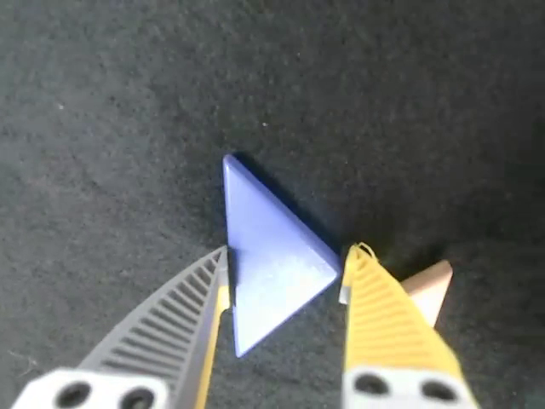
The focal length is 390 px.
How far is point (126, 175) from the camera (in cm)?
10.3
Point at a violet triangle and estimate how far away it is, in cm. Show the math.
Location: (268, 247)
Endpoints: (234, 255), (330, 248)
Size in pixels = sqrt((330 - 234)^2 + (255 - 248)^2) = 96 px
Actual size ≈ 2.7 cm
Depth = focal length * actual size / size in pixels = 390 * 2.7 / 96 = 11.0 cm
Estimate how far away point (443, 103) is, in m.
0.09
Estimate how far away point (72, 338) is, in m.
0.13
